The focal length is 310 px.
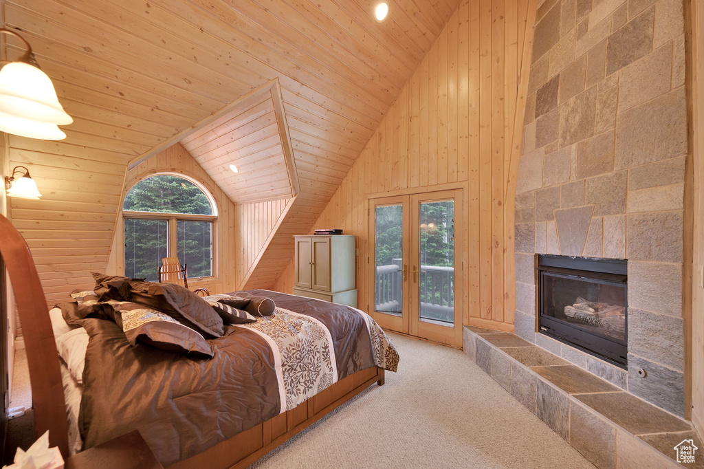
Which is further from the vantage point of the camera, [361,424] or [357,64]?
[357,64]

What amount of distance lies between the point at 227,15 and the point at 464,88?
2528 millimetres

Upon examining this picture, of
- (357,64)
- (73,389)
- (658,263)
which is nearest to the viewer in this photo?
(73,389)

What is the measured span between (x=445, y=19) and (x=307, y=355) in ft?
13.1

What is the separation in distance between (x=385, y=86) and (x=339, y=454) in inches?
152

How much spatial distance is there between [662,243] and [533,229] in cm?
105

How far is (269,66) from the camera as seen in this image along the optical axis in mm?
2914

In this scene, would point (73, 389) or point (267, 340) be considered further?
point (267, 340)

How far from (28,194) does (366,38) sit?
10.7ft

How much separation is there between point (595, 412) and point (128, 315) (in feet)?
8.54

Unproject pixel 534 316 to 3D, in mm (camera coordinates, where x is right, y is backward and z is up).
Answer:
(1663, -2787, -749)

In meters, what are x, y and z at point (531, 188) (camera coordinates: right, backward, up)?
(1.65, -2.81, 0.42)

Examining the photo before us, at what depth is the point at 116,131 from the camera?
264cm

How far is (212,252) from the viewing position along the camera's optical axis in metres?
5.41

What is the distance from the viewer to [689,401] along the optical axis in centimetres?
162

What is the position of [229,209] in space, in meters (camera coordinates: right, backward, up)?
(-2.20, -5.52, 0.45)

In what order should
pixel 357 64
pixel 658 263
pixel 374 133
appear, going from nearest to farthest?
pixel 658 263 → pixel 357 64 → pixel 374 133

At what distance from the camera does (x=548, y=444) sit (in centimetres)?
193

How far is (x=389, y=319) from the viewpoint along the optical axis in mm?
4199

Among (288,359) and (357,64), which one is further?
(357,64)

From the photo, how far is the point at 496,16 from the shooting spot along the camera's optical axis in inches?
129

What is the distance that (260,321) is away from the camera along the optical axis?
2.20 meters

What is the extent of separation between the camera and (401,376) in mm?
2852
